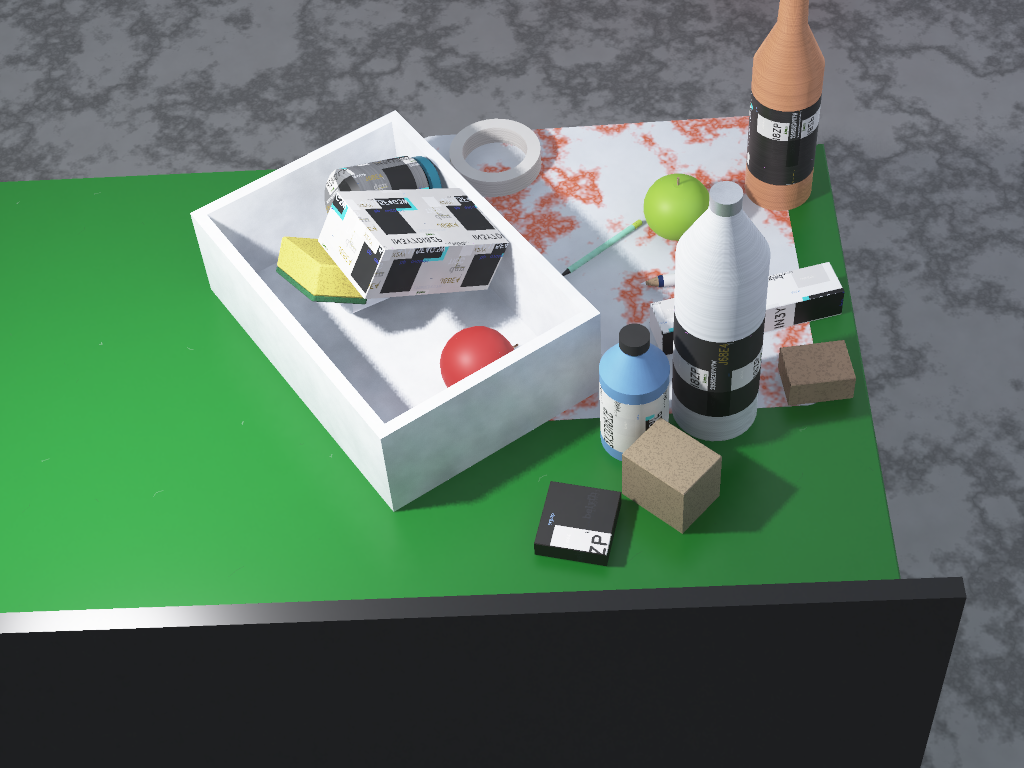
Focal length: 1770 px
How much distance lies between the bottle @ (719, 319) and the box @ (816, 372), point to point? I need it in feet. Approximately 0.7 ft.
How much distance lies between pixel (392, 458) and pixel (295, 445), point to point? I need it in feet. Approximately 0.5 ft.
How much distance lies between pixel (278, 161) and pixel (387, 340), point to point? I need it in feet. Approximately 4.1 ft.
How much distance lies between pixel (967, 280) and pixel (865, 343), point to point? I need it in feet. Approximately 0.7 ft.
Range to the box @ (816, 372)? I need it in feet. Around 5.9 ft.
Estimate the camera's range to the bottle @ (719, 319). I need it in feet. About 5.4 ft from the camera.
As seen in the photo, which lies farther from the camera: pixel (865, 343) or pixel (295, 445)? Pixel (865, 343) is more distant.
